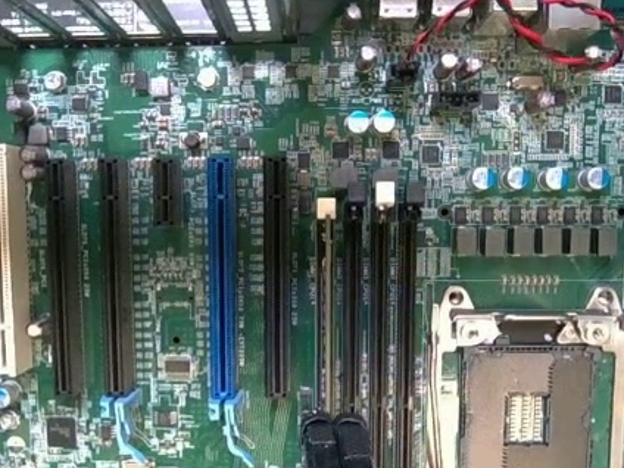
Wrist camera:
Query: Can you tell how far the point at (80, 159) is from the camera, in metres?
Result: 0.220 meters
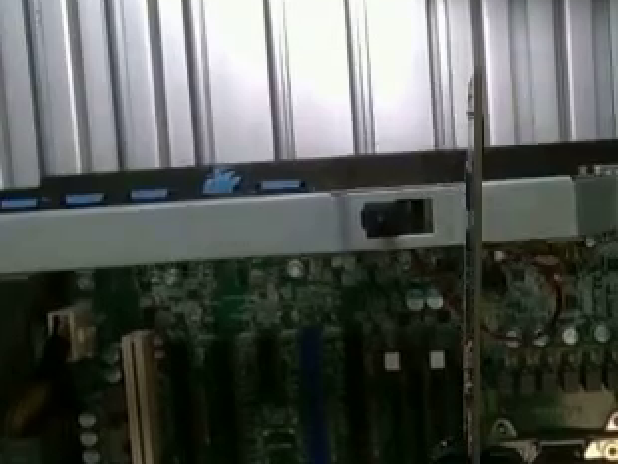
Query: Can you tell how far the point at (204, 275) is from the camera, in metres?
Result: 0.383 meters
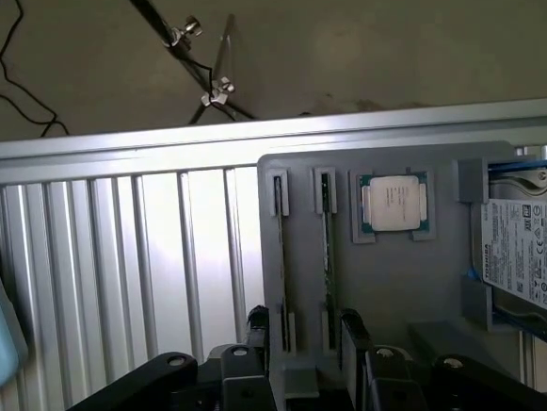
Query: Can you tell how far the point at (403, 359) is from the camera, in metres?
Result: 0.102 meters
